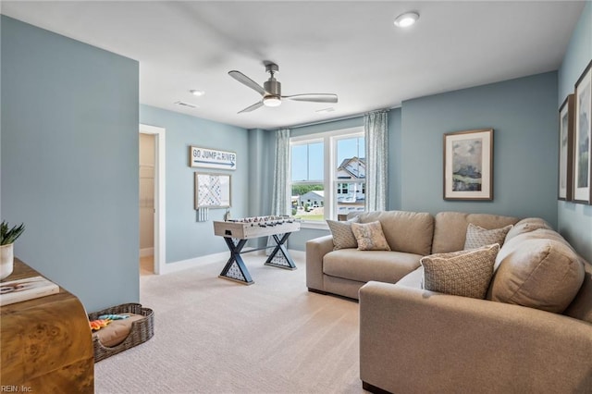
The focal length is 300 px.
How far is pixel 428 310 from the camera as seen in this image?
155 centimetres

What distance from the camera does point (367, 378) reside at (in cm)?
178

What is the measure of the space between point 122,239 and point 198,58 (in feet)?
6.04

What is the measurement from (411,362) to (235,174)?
15.0ft

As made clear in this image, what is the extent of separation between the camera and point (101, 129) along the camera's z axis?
8.66 feet

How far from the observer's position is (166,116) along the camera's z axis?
450 cm

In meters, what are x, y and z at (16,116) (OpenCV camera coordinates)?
(-2.08, -0.60, 2.20)

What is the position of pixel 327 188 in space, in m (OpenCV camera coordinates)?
(0.57, -0.16, 5.27)

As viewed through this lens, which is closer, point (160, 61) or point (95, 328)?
point (95, 328)

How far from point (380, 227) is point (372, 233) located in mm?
191

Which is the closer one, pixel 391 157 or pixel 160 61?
pixel 160 61

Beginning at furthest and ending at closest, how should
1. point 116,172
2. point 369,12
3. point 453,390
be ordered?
1. point 116,172
2. point 369,12
3. point 453,390

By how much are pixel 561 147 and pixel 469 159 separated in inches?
38.1

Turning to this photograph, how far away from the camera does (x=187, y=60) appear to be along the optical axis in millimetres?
2820

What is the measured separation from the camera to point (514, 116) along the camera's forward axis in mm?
3352

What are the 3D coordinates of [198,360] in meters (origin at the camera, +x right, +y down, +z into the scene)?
(-0.70, 1.18, 2.14)

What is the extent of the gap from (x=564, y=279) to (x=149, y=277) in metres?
4.51

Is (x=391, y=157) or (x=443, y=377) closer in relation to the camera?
(x=443, y=377)

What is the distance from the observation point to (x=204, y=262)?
501cm

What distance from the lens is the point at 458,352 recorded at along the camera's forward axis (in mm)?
1454

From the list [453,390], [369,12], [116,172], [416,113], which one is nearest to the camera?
[453,390]

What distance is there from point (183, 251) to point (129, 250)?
1949 millimetres

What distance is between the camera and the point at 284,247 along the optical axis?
210 inches
